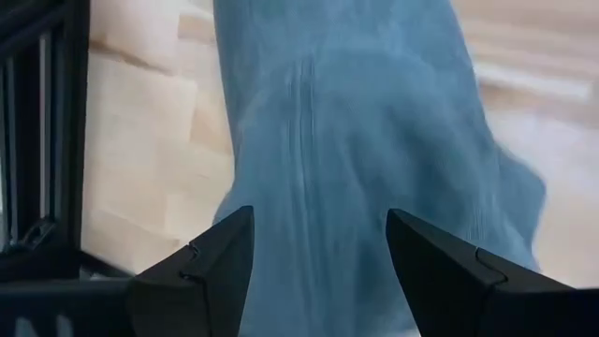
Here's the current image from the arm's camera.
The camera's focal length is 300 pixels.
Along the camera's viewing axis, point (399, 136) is 12.7 centimeters out.
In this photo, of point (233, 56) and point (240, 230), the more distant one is point (233, 56).
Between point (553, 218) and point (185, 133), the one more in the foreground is point (553, 218).
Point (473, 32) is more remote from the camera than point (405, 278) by 7.6 centimeters.
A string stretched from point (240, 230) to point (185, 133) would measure 17.0 centimeters.
